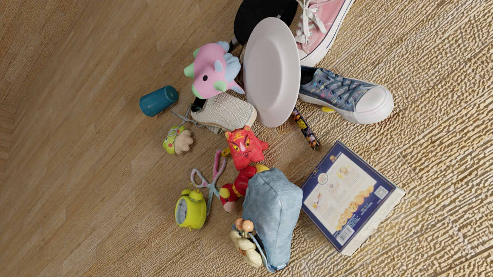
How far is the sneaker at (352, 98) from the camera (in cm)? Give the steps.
Opposite edges: (300, 84), (392, 111)
Physical size parallel to the image plane ≈ 18.3 cm
Apparent size = sqrt((392 - 300)^2 + (111 - 84)^2) = 96 px
Focal length ≈ 350 px
Depth = focal length * physical size / apparent size = 350 * 18.3 / 96 = 66.7 cm
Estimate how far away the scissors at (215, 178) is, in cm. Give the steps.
Opposite edges: (220, 149), (206, 216)
Physical size parallel to the image plane ≈ 17.6 cm
Apparent size = sqrt((220 - 206)^2 + (216 - 149)^2) = 68 px
Depth = focal length * physical size / apparent size = 350 * 17.6 / 68 = 90.6 cm
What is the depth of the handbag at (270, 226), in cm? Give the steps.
Opposite edges: (284, 174), (262, 261)
Physical size parallel to the image plane ≈ 16.8 cm
Apparent size = sqrt((284 - 262)^2 + (261 - 174)^2) = 90 px
Depth = focal length * physical size / apparent size = 350 * 16.8 / 90 = 65.3 cm
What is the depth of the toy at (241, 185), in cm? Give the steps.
Opposite edges: (262, 164), (224, 209)
Physical size parallel to the image plane ≈ 13.1 cm
Apparent size = sqrt((262 - 224)^2 + (209 - 164)^2) = 59 px
Depth = focal length * physical size / apparent size = 350 * 13.1 / 59 = 77.7 cm
